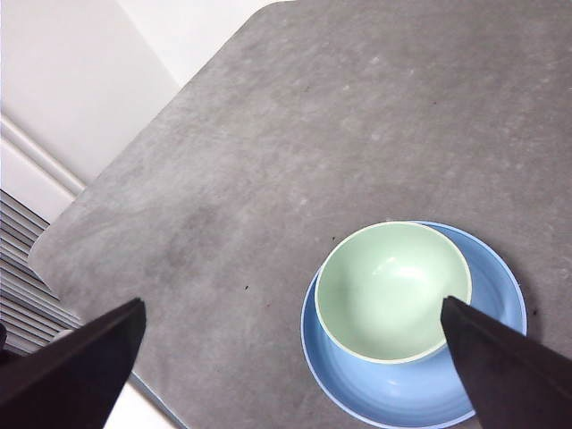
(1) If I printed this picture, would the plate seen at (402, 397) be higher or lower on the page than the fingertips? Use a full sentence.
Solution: In the picture, the plate seen at (402, 397) appears lower than the fingertips.
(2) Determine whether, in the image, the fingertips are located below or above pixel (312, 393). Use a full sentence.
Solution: In the image, the fingertips are above pixel (312, 393).
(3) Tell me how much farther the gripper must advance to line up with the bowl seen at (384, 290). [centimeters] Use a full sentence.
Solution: Looking down the gripper's axis, the fingertips are behind the bowl seen at (384, 290) by 25.2 cm.
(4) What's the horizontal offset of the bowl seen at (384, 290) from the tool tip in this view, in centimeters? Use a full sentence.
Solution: With respect to the gripper tips, the lateral displacement of the bowl seen at (384, 290) is 9.3 cm right.
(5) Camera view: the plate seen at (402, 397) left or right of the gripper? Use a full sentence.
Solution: Relative to the gripper, the plate seen at (402, 397) is on the right.
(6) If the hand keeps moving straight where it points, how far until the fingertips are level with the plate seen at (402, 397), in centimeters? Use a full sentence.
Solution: The fingertips would draw even with the plate seen at (402, 397) after a forward move of 16.5 cm.
